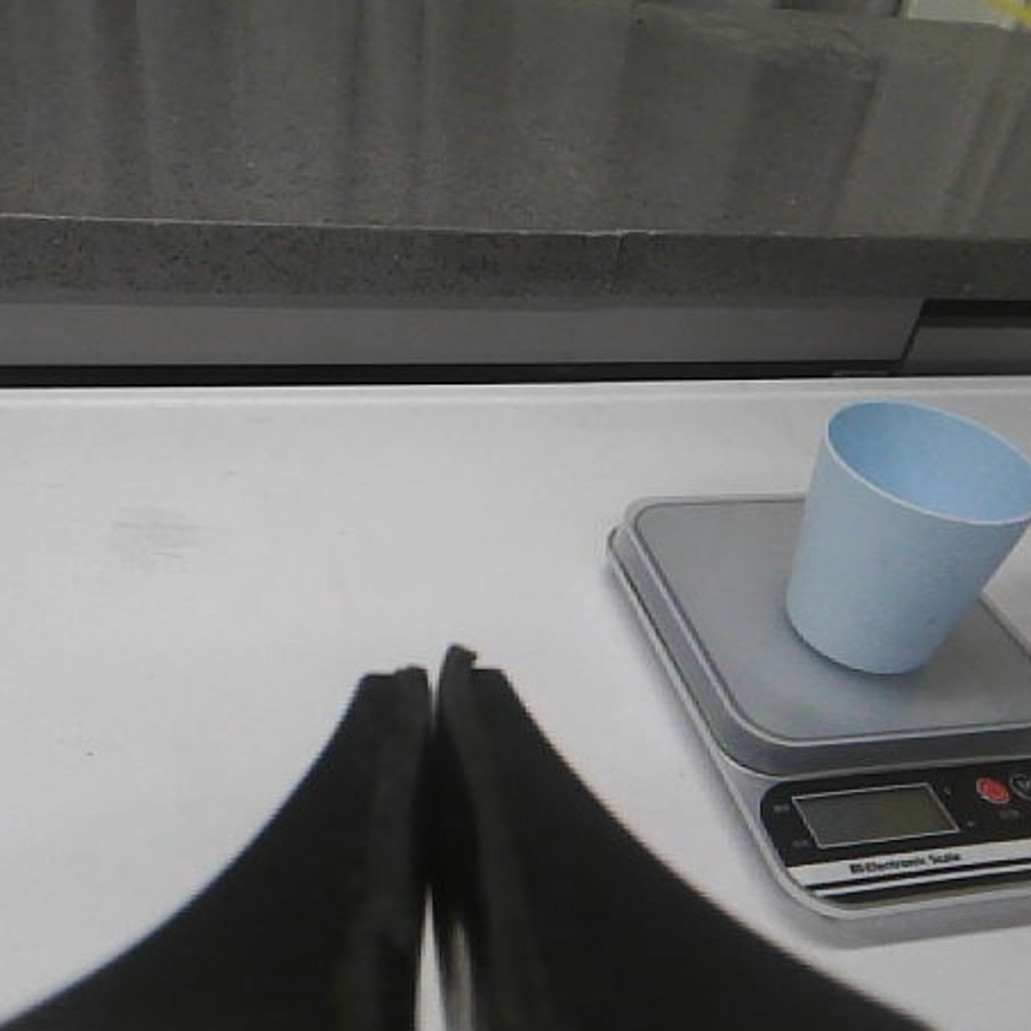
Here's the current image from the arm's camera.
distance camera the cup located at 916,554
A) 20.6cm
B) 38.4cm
B) 38.4cm
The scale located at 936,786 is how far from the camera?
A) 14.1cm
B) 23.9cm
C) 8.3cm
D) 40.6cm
D) 40.6cm
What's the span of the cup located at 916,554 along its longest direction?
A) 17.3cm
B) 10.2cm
B) 10.2cm
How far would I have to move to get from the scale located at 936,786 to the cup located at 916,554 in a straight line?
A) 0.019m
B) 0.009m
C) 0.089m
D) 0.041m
C) 0.089m
